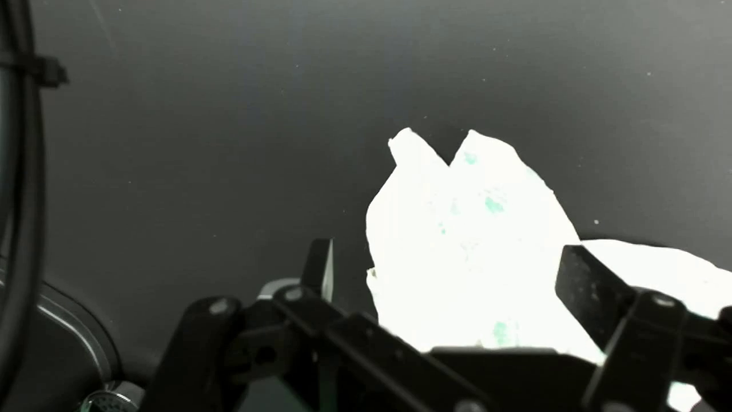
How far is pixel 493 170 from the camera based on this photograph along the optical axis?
0.862 feet

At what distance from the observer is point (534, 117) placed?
25.0 centimetres

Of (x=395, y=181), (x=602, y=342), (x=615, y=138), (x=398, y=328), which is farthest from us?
(x=398, y=328)

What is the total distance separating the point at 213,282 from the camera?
351mm

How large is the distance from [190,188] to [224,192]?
1.23 inches

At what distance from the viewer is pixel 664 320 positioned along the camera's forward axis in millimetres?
105

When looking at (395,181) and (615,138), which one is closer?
(615,138)

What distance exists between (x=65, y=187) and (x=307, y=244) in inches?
9.12

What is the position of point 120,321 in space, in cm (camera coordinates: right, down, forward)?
(-23.3, 10.7, 39.5)

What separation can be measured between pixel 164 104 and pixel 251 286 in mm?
156

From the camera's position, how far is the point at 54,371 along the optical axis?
0.374 meters

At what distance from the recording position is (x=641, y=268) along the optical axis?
254mm

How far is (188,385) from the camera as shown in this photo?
0.082m

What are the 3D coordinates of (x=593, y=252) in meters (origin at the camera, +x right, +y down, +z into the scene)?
(0.139, 0.027, 0.258)

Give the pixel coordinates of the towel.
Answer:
(463, 229)

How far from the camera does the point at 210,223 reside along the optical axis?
336 millimetres

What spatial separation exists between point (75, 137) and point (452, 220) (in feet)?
1.038
